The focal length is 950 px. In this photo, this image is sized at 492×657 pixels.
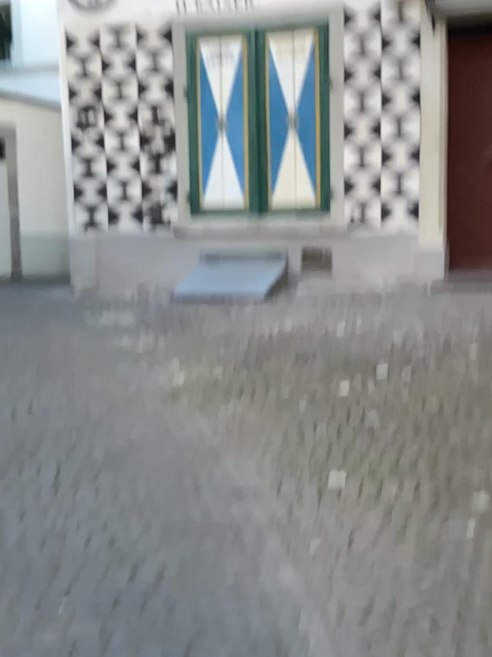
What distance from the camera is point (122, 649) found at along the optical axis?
8.40 ft

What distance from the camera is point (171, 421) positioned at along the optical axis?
4848mm

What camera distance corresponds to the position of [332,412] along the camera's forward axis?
16.1ft

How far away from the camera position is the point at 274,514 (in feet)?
11.7

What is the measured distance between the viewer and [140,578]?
3.00 m

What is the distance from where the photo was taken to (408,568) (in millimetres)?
3055
